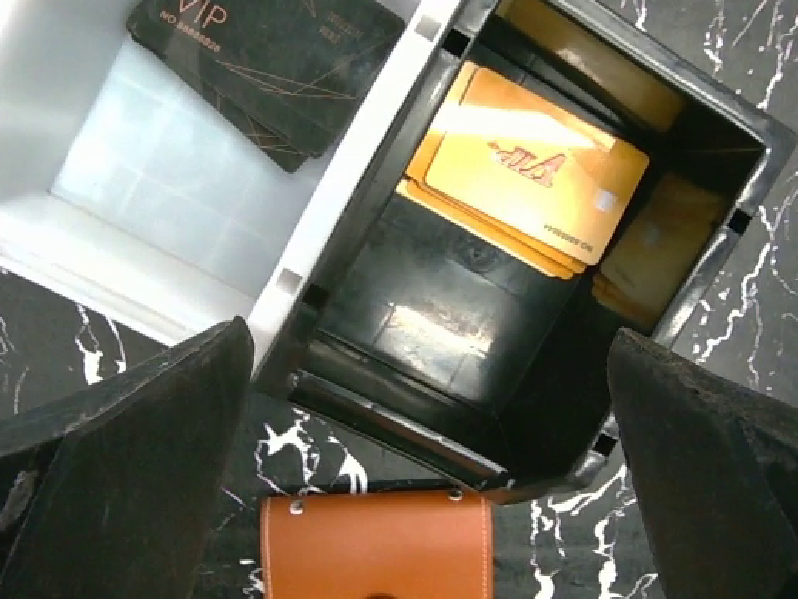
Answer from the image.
How far are you from the credit card at (515,157)? Measure from the fingertips. Use centimetres. Roughly is fine. roughly 13 cm
The card holder at (402,558) right of the gripper? Return a boolean. false
